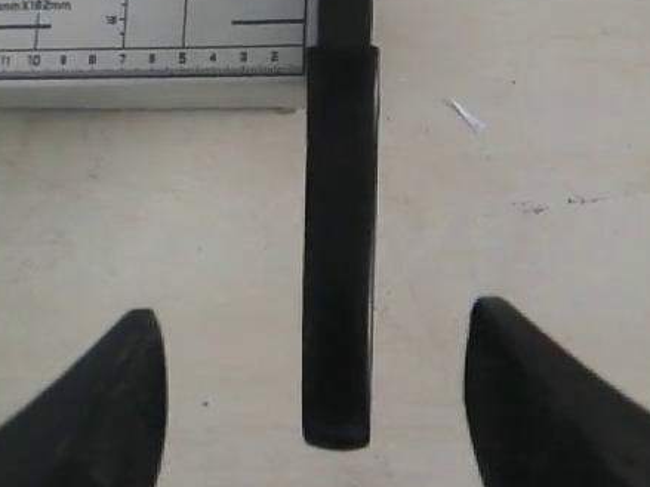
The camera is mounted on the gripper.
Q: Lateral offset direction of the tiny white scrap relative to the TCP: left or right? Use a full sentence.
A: With respect to the fingers, the tiny white scrap is located on the right.
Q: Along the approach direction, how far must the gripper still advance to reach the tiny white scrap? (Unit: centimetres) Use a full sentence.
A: In the gripper's forward direction, the gap from the tips to the tiny white scrap measures 15.1 cm.
